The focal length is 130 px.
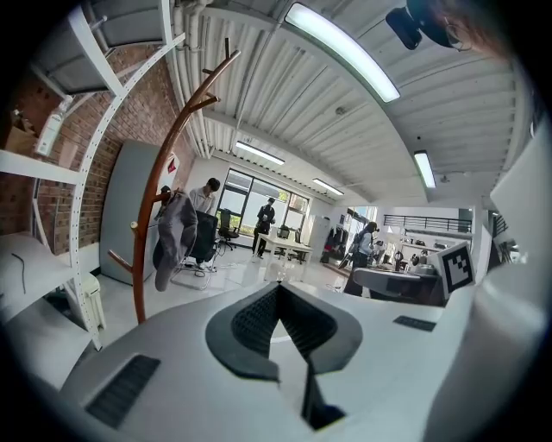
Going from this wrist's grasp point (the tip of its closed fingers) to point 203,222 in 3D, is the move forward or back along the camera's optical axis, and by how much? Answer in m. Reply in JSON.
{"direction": "forward", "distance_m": 1.301}

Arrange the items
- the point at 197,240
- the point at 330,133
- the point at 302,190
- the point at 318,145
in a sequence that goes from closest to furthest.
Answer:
the point at 197,240
the point at 330,133
the point at 318,145
the point at 302,190

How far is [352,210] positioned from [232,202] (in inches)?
186.80

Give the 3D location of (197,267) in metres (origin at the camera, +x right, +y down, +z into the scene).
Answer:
(-1.320, 0.800, 1.891)

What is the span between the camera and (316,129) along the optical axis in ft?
6.62

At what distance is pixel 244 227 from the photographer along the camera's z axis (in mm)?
4459

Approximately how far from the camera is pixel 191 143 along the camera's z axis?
269.9 cm

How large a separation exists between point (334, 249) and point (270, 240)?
3951 millimetres

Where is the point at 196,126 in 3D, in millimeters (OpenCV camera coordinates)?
(-1607, -1856, 2028)

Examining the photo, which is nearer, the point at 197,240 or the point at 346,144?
the point at 197,240

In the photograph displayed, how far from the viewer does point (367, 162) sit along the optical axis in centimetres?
241.6

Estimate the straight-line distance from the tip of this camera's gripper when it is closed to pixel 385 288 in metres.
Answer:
0.15

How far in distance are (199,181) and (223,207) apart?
113.5 cm

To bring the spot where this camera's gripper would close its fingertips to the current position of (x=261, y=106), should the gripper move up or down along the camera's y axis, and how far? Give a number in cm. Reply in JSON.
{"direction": "up", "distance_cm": 195.4}

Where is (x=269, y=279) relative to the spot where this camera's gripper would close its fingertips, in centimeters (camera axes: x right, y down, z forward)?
(-14.6, 111.8, 227.9)

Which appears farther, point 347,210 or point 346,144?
point 347,210

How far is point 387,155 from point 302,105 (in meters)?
1.89

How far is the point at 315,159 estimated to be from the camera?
2.94 metres

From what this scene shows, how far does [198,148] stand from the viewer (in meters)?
2.96

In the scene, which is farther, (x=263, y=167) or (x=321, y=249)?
(x=321, y=249)

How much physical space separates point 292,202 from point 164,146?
4654 mm

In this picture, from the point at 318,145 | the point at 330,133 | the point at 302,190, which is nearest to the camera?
the point at 330,133

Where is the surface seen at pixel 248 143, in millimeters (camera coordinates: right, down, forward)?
(-715, -1943, 3036)

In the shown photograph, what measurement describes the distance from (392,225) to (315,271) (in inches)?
145.35

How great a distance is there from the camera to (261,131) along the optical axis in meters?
2.39

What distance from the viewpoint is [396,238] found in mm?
3915

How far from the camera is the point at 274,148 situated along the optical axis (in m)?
3.03
